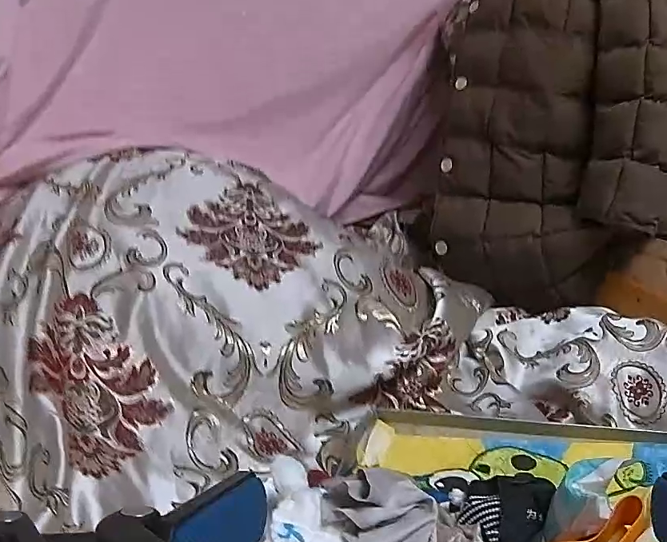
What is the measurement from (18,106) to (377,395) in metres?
0.635

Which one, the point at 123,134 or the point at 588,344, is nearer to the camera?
the point at 588,344

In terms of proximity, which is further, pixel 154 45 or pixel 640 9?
pixel 154 45

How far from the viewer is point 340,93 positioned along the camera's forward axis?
104.3 centimetres

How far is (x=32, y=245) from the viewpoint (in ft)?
1.874

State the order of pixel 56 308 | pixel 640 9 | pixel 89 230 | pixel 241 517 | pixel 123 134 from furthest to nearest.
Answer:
pixel 123 134
pixel 640 9
pixel 89 230
pixel 56 308
pixel 241 517

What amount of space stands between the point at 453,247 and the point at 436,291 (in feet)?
0.512

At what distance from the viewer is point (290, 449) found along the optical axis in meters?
0.550

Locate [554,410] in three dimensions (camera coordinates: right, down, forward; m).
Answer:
(0.243, 0.154, 0.621)

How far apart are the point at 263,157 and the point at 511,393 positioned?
0.581 metres

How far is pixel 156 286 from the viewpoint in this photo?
56.7 cm

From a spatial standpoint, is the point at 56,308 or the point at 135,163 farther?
the point at 135,163

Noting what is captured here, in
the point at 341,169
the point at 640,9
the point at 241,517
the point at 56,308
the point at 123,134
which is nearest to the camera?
the point at 241,517

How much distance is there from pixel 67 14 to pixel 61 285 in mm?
533

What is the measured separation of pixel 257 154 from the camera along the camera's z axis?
990 millimetres

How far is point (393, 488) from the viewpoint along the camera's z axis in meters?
0.404

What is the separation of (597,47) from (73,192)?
0.709 m

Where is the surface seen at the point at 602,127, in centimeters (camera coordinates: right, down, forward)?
(35.4, -20.3, 74.1)

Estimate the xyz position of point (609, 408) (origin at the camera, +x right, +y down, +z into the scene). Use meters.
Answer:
(0.288, 0.144, 0.573)

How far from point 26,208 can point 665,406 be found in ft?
2.443

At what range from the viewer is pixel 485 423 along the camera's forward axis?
541 mm

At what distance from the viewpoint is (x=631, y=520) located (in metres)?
0.369

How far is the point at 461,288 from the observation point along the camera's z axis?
29.79 inches
